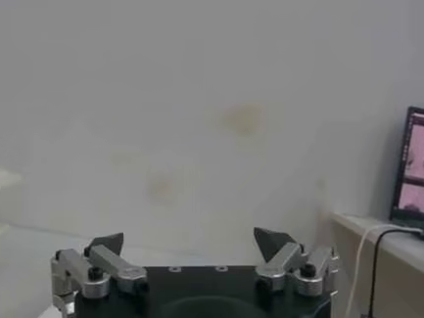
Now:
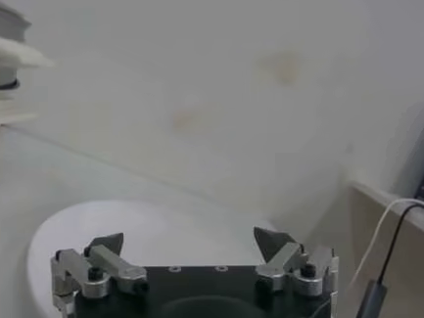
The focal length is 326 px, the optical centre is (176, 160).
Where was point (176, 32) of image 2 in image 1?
[137, 109]
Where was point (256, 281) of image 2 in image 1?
on the gripper
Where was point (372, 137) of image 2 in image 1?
[338, 169]
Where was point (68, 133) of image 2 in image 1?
[51, 218]
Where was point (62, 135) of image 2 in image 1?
[46, 221]
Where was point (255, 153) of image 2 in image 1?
[232, 204]
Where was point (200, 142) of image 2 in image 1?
[178, 203]
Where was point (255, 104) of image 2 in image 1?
[222, 159]
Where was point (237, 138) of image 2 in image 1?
[212, 193]
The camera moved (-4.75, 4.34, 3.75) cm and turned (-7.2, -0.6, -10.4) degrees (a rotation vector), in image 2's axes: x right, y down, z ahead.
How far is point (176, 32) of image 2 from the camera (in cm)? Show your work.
In image 1: (137, 109)
Lens distortion: small
Without the rotation = (137, 109) rotated by (7.2, 0.6, 10.4) degrees = (153, 60)
Shift in y = 60 − 32 = 28 px
Pixels from centre = 60 − 160 = -100 px
Depth = (focal length × move down − pixels from centre × move ahead) / shift = (326 × 4.34 − (-100) × 3.75) / 28 = (1414.84 − (-375)) / 28 = 1789.84 / 28 = 63.9 cm
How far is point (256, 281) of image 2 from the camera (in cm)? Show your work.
In image 1: it moves with the camera, so can't triangulate
Depth ≈ 15.5 cm
